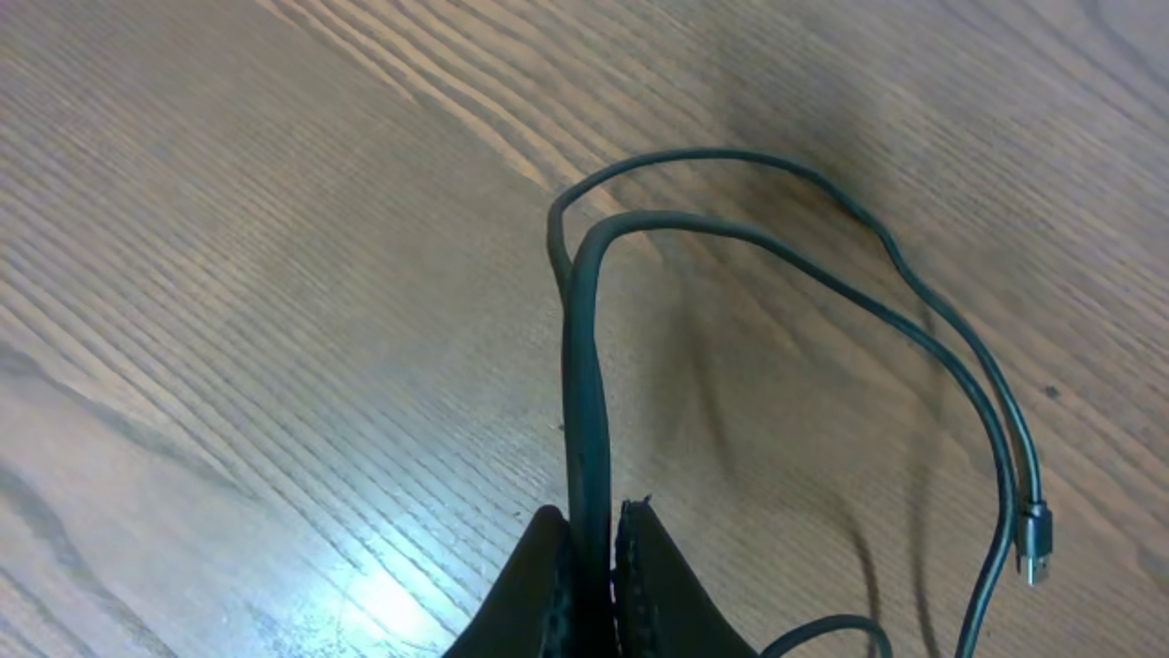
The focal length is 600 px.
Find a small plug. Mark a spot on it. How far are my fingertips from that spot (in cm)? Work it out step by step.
Where the fingertips would meet: pixel (583, 538), depth ~ 9.5 cm
Small plug: pixel (1036, 523), depth ~ 25.4 cm
Forward = object depth - fingertip depth = 25.4 - 9.5 = 15.9 cm
Right of the fingertips ~ 19.4 cm
Down from the fingertips ~ 5.1 cm
Distance = sqrt(forward**2 + right**2 + down**2) = sqrt(15.9**2 + 19.4**2 + 5.1**2) = 25.6 cm
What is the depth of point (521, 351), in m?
0.259
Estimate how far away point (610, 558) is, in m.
0.080
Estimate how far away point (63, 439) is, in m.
0.247
